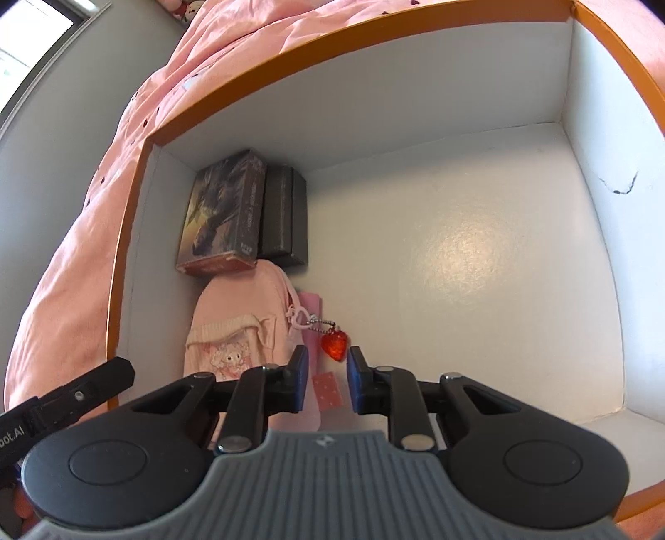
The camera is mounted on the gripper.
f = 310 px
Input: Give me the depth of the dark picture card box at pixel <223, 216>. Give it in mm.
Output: Roughly 198 mm.
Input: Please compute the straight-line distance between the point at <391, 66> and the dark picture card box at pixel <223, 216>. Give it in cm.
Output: Around 14 cm.
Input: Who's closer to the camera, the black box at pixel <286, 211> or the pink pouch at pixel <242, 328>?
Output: That's the pink pouch.
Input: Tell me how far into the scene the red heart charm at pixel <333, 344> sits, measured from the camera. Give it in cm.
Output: Somewhere near 20 cm.
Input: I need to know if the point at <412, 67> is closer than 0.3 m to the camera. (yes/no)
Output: Yes
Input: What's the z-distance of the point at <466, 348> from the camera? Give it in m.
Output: It's about 0.17 m away.
